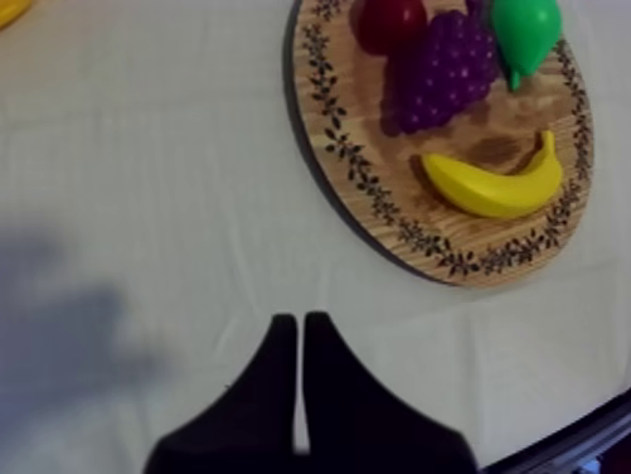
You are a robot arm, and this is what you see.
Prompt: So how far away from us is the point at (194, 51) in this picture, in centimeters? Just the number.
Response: 32.6

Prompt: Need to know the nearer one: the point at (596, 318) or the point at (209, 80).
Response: point at (209, 80)

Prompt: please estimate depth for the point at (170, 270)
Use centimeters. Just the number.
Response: 31.1

